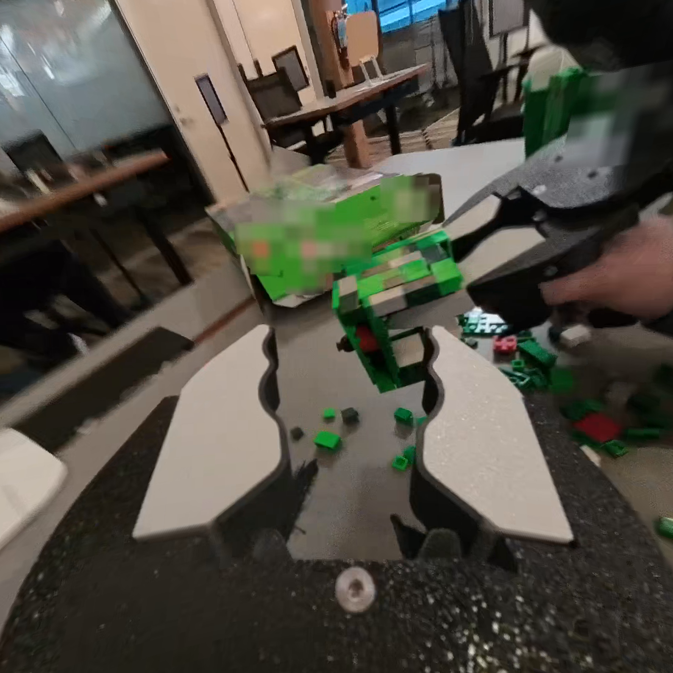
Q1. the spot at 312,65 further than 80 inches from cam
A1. yes

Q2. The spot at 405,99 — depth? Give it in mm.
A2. I'd estimate 4631 millimeters.

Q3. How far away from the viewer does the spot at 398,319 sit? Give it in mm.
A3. 203 millimeters.

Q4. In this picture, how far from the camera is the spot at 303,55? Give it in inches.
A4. Around 176.9 inches.

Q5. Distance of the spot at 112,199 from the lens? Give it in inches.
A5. Estimated at 55.5 inches.

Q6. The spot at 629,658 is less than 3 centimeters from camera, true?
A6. no

